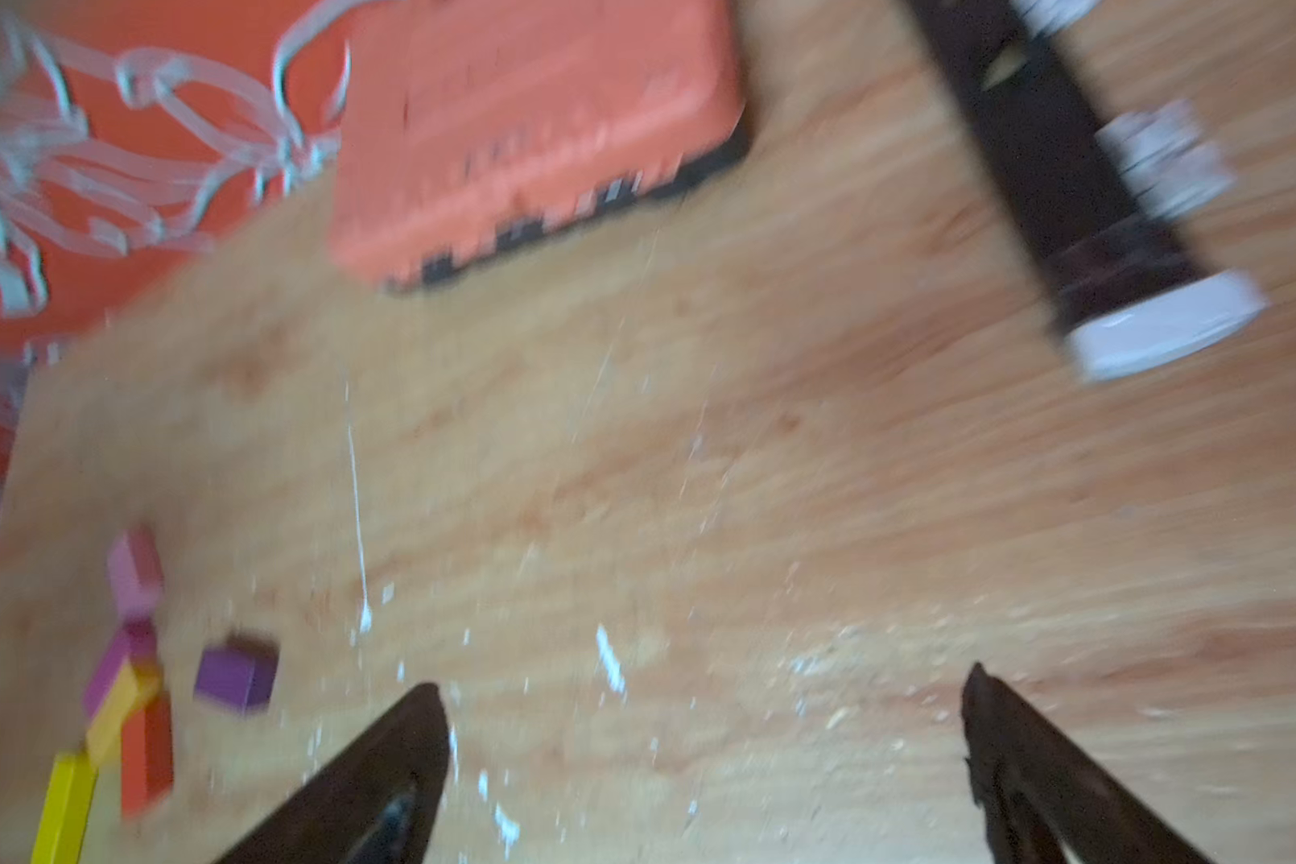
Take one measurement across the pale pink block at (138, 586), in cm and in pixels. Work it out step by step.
Actual size ~ 6.8 cm
Endpoints: (127, 531), (144, 617)
Apparent size = sqrt((144 - 127)**2 + (617 - 531)**2) = 88 px
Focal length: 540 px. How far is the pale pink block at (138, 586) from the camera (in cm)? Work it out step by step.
Distance = focal length * actual size / apparent size = 540 * 6.8 / 88 = 41.7 cm
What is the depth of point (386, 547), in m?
0.337
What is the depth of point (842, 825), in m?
0.204
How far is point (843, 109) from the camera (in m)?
0.278
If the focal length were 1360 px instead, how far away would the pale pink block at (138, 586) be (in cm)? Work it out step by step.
Distance = focal length * actual size / apparent size = 1360 * 6.8 / 88 = 105.1 cm
